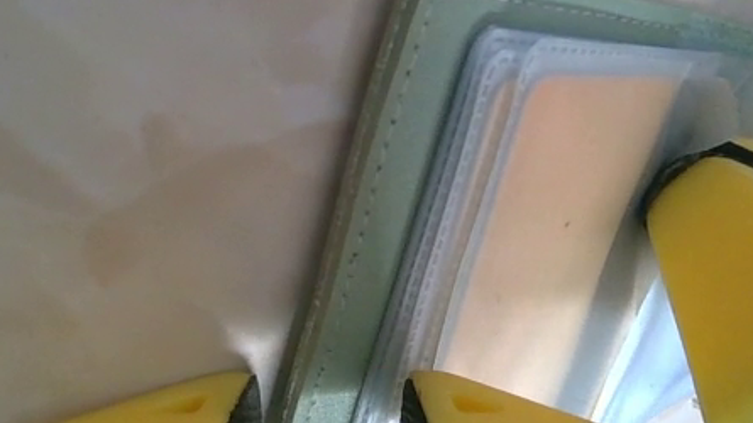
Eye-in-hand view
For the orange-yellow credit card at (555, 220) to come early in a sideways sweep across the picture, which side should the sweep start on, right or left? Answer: right
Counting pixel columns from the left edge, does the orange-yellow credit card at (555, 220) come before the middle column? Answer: no
